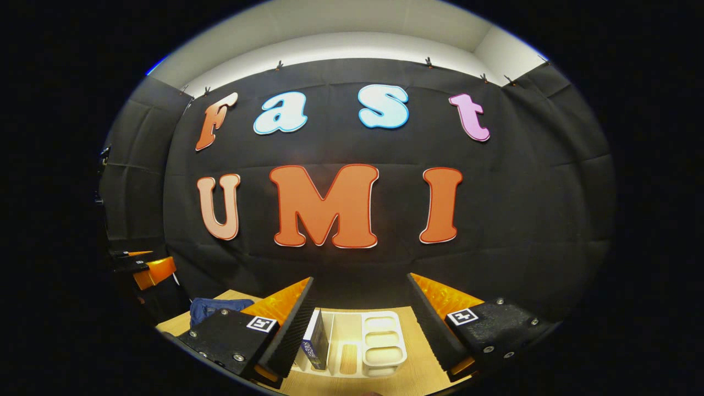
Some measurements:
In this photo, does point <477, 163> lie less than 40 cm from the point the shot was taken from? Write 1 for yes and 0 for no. 0
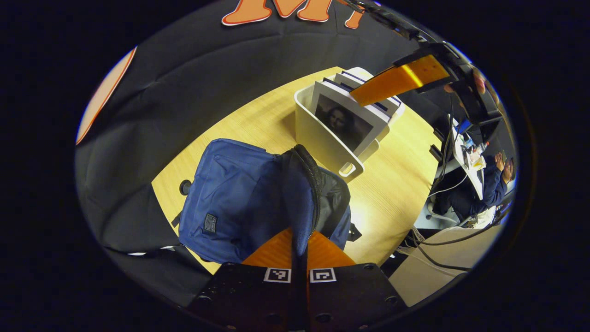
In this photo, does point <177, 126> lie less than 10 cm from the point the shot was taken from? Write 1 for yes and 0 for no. 0
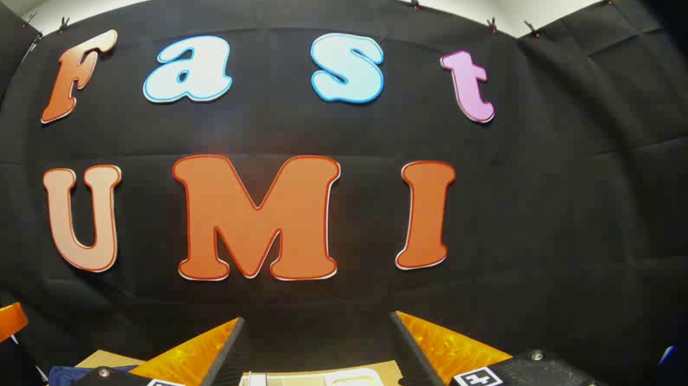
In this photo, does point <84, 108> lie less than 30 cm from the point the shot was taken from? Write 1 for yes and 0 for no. 0
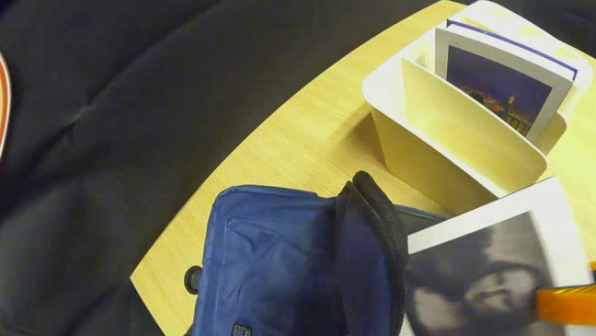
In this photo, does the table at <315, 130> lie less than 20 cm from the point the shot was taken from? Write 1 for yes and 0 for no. 0
